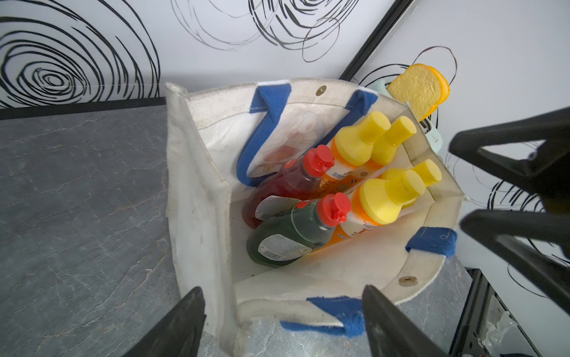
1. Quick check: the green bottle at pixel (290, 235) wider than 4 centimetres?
Yep.
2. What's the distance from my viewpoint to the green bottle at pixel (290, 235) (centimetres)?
24.0 centimetres.
